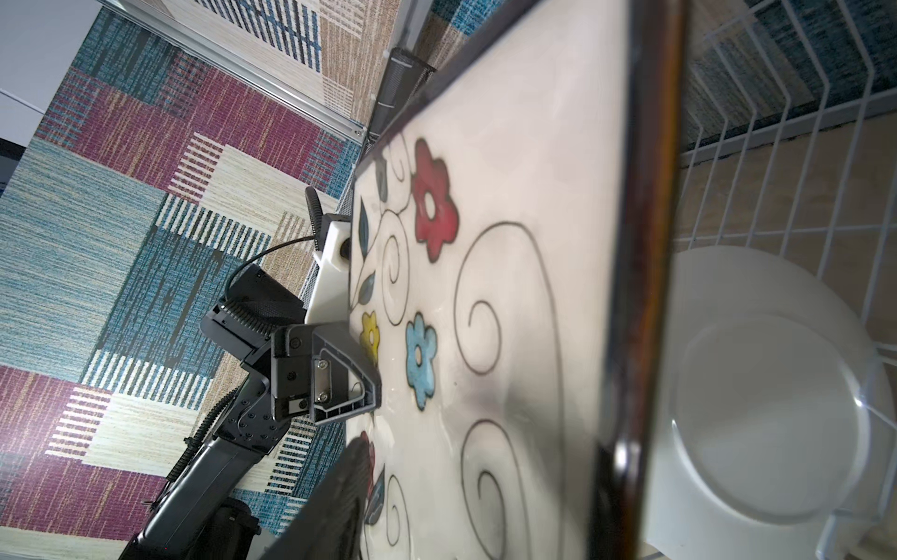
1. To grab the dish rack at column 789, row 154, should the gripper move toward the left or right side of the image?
Right.
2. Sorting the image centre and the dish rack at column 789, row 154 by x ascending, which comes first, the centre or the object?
The centre.
